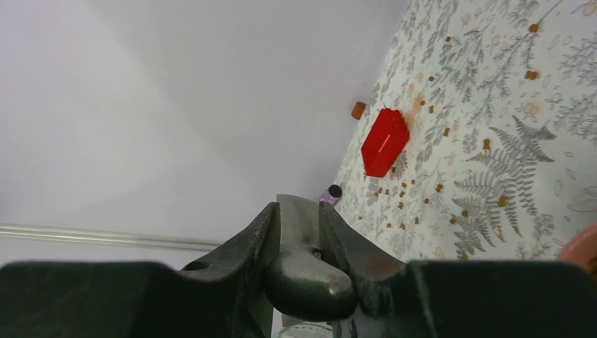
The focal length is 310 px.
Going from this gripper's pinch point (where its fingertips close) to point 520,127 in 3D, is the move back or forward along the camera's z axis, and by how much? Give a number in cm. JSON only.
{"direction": "forward", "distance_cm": 12.3}

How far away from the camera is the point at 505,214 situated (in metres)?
0.277

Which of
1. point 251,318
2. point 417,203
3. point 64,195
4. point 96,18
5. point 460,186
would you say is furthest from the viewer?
point 64,195

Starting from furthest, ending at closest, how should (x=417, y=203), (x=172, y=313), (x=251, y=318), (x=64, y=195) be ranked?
1. (x=64, y=195)
2. (x=417, y=203)
3. (x=251, y=318)
4. (x=172, y=313)

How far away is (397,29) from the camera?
57.1 centimetres

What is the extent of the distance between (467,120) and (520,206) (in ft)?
0.387

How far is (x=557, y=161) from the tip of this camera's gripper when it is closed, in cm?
22.1

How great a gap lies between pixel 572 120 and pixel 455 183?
0.438 ft

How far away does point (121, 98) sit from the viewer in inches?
25.00

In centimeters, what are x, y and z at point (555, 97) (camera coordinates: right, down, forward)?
(20.6, -6.1, 24.3)

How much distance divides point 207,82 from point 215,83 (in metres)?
0.016

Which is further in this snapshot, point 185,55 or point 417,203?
point 185,55

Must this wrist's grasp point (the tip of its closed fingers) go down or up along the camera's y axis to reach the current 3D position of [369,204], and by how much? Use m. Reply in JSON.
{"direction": "down", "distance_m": 0.042}

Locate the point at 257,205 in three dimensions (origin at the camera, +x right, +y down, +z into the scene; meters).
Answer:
(-0.129, 0.096, 0.890)

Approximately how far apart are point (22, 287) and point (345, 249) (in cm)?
7.0

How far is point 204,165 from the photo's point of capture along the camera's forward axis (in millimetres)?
773

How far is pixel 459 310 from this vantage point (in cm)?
3.0

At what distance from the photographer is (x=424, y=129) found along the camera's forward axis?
1.392 ft

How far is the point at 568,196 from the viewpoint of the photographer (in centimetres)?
22.5

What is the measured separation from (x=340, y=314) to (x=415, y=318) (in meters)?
0.045

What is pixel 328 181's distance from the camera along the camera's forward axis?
0.841 m

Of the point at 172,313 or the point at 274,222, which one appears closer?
the point at 172,313

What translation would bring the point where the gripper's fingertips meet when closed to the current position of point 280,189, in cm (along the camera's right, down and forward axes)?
(-5.7, 2.8, 70.1)

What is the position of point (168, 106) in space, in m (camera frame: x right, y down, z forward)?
(-0.287, -0.142, 0.655)

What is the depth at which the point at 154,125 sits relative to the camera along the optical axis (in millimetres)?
685

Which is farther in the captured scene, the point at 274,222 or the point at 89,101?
the point at 89,101

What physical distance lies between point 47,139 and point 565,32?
912mm
